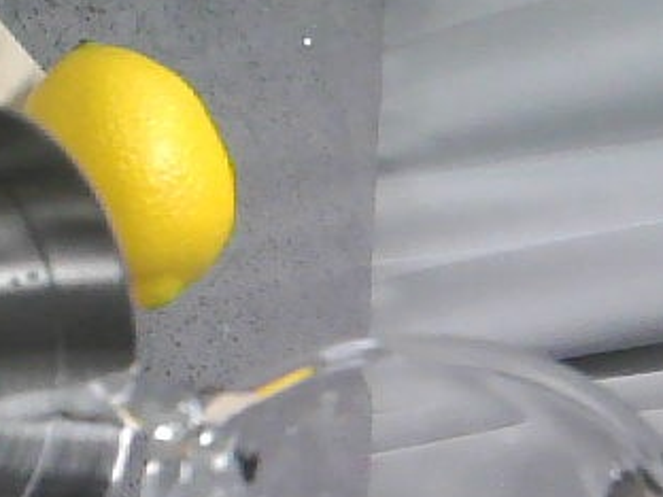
Prompt: So how far away from us is the spot at 336,451 in this picture?
Response: 113 millimetres.

Prompt: How far would I have to move to get from the spot at 651,77 to the spot at 13,139 in a straight line?
Response: 706 millimetres.

Prompt: The spot at 651,77: how much farther than the spot at 311,283?
Response: 113 millimetres.

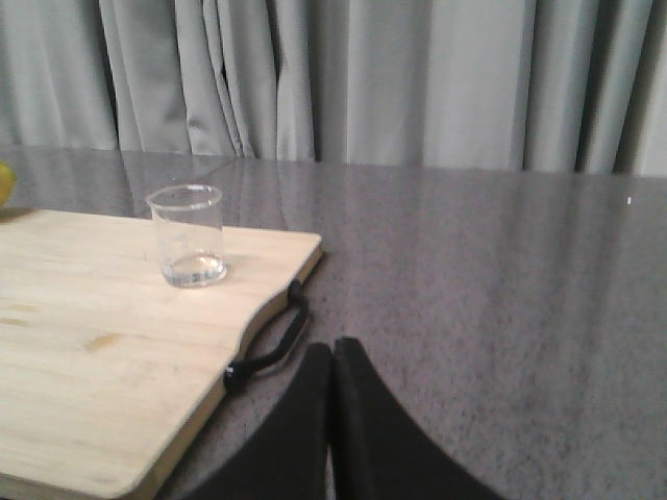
Prompt: So how far away from us is the spot at 426,365 in this picture?
Response: 295 millimetres.

Prompt: How far would I have to move to get from the spot at 116,417 to the spot at 140,339 in a straight line?
Response: 66 millimetres.

Prompt: The spot at 221,402: how much farther than the spot at 133,464?
Response: 62 millimetres.

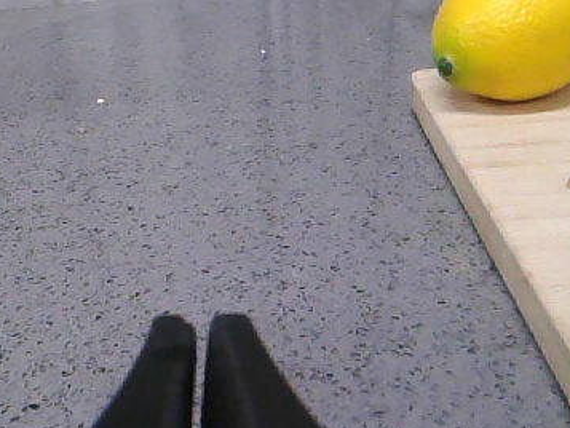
Prompt: So how far away from us is the spot at 356,232 in this picture?
Response: 314 millimetres.

Prompt: How far would I have to move to get from the spot at 200,329 to the spot at 503,136 in a straight line?
Response: 258 millimetres.

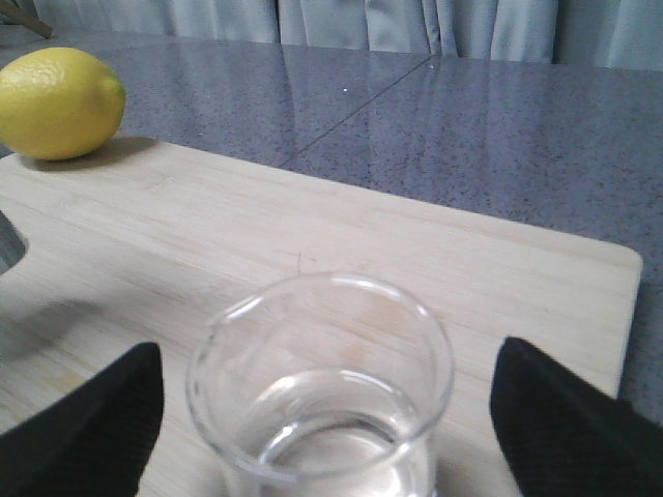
Prompt: So how far away from us is the spot at 177,360 in this picture?
Response: 176 millimetres.

Prompt: How far would I have to move to get from the spot at 177,360 to the spot at 437,28 in a straight line?
Response: 476 millimetres.

